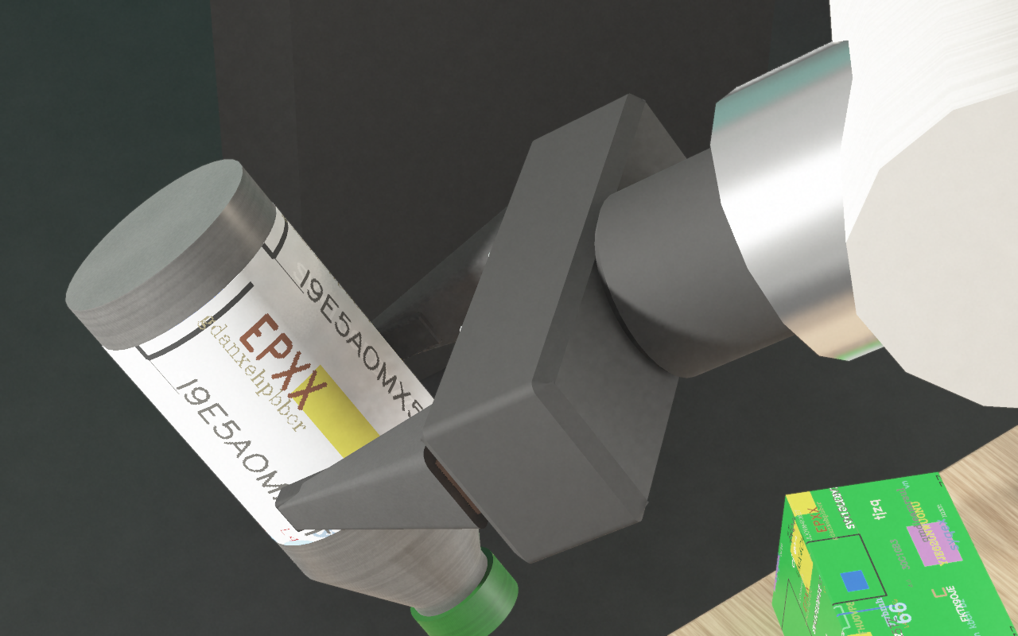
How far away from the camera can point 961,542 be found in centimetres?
101.8

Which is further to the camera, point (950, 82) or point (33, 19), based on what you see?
point (33, 19)

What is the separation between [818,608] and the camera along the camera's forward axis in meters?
1.012

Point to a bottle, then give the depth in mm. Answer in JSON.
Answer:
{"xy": [274, 381], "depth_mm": 658}

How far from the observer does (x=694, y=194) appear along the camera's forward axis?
610 millimetres

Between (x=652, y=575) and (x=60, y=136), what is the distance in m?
0.939

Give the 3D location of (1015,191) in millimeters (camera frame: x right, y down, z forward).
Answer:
(111, -28, 537)

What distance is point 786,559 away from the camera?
3.449 ft

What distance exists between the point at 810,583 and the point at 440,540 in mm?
362

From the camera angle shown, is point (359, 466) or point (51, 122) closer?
point (359, 466)

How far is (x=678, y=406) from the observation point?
2503 millimetres

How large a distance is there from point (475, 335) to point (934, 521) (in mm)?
451

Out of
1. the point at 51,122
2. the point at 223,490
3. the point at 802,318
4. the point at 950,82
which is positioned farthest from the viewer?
the point at 51,122

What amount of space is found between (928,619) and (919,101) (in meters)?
0.486

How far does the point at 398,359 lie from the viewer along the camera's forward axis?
69.3 cm

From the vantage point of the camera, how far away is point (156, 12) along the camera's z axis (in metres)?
3.015

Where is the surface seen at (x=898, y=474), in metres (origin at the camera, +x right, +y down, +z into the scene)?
(0.387, 0.155, 2.435)

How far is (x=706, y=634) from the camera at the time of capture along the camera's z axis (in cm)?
107.2
